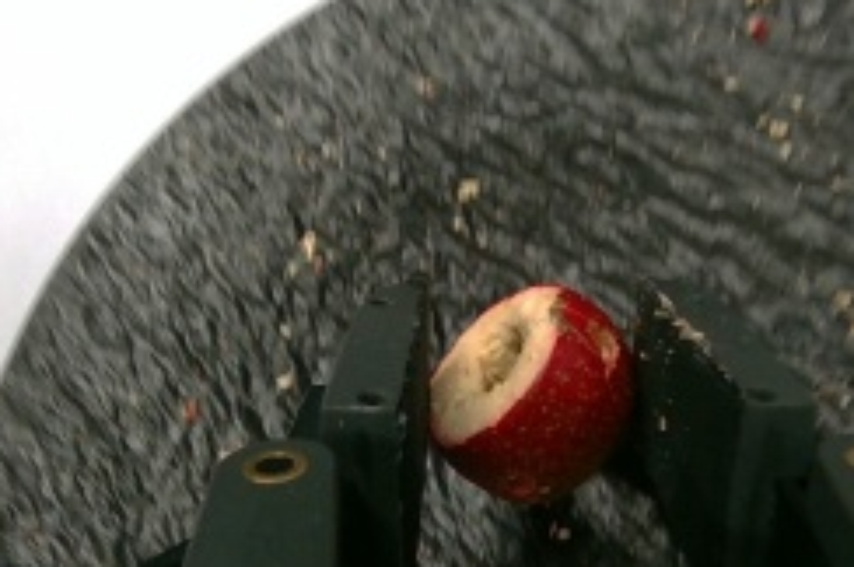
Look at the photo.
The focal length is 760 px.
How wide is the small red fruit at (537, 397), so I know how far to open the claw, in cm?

2.7cm

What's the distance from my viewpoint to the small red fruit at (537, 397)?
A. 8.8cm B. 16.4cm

A

